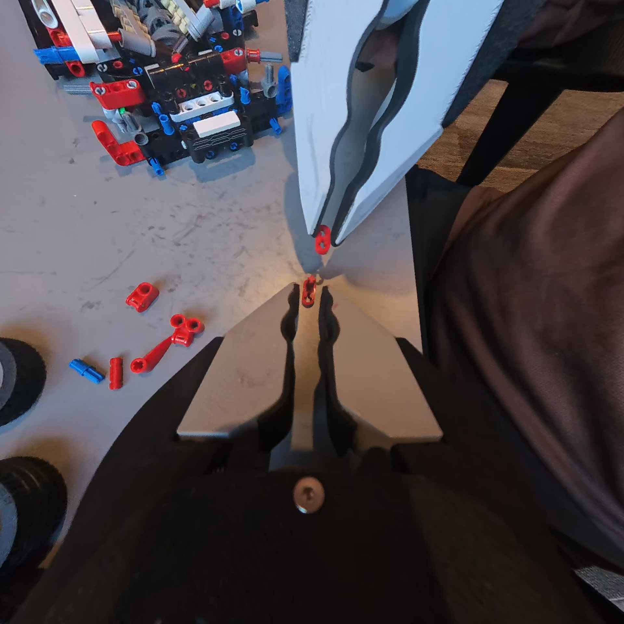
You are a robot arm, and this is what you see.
Question: More than 6 cm between the camera and the surface at (617, 382)? Return a boolean.
Answer: true

Question: Quick one: depth of the surface at (476, 439)? (in centimeters)
Answer: ~6.3 cm

Question: From the camera's point of view, is the surface at (617, 133) more than 6.9 cm away? Return a boolean.
Answer: true

Question: Please determine how far apart the surface at (617, 133) and the surface at (40, 298) are. (in centimeters)
Answer: ~35.6 cm

